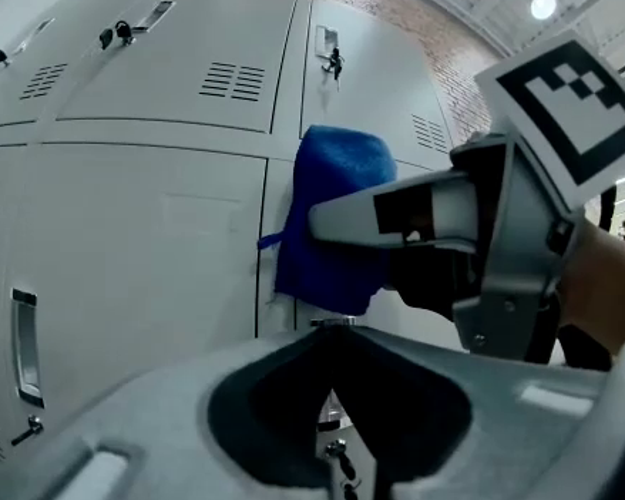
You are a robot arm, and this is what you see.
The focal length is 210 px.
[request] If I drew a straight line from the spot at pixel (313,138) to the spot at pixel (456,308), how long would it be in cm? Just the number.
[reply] 13.8
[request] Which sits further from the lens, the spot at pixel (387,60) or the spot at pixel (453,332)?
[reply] spot at pixel (387,60)
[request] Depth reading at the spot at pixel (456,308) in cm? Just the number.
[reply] 8.5
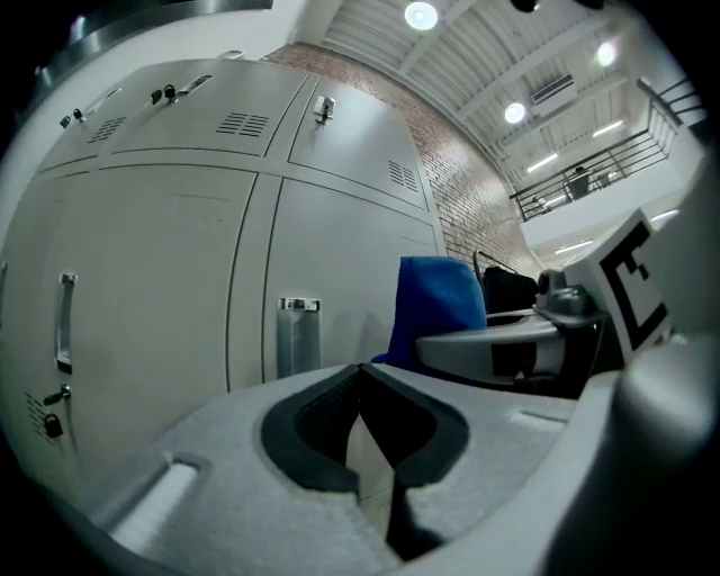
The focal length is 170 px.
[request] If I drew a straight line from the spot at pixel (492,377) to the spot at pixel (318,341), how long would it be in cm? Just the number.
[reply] 14.7
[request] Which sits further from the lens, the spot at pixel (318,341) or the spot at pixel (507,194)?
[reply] spot at pixel (507,194)
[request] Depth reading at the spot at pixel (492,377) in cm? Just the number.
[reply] 8.1
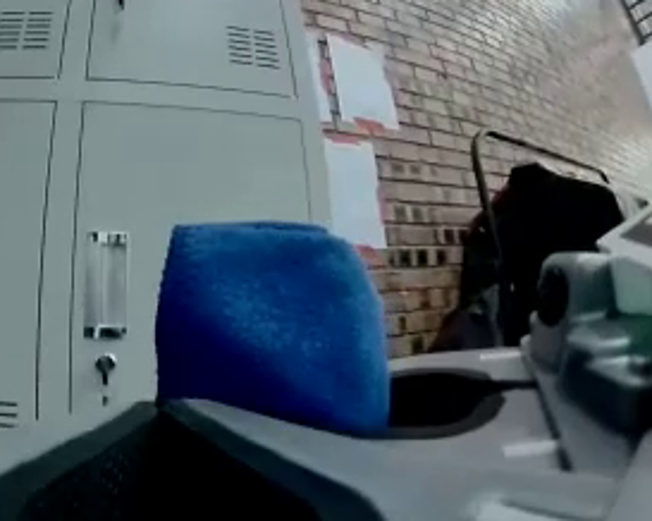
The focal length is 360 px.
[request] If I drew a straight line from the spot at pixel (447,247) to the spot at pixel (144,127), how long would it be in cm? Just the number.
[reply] 102.1
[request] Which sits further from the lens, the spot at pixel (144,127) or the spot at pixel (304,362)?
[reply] spot at pixel (144,127)
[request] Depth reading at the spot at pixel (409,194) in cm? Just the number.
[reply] 112.0
